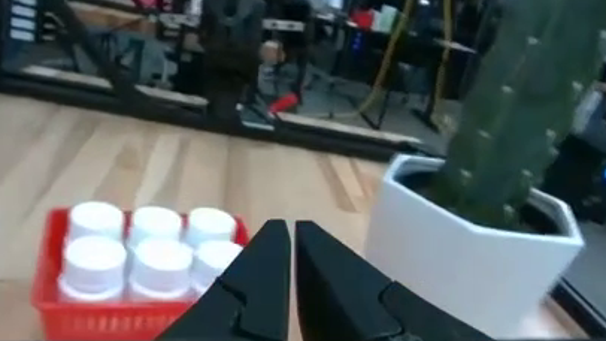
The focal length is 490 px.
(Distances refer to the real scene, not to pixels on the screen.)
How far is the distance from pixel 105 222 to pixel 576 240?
1.006 feet

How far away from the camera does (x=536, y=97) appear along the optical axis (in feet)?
1.027

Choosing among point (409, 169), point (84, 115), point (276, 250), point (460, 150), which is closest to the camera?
point (276, 250)

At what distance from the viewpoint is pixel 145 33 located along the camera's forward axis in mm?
1627

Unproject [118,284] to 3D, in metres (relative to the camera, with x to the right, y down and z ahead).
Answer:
(-0.117, 0.072, 0.297)

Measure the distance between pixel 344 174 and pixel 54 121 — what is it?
0.417 metres

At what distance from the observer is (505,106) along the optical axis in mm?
321

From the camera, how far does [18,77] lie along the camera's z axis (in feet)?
2.316

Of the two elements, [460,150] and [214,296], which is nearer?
[214,296]

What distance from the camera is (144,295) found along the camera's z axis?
0.982 ft

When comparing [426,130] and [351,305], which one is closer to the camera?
[351,305]

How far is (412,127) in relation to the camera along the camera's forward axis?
142.79 inches

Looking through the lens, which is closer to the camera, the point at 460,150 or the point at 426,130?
the point at 460,150

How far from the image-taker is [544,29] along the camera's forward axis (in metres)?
0.300

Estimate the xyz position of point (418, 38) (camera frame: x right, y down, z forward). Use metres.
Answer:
(0.912, -1.055, 3.974)

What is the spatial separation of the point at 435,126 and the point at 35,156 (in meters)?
3.551

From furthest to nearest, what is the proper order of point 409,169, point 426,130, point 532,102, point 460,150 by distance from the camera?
point 426,130 → point 409,169 → point 460,150 → point 532,102

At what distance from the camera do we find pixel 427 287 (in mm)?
331

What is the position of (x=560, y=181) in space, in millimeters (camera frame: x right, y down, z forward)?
(1805, 79, 3605)

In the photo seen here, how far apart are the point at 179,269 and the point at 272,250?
231 mm

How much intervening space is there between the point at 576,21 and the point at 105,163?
483mm

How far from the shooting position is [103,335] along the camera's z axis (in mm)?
289

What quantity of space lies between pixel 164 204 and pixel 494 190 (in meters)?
0.329
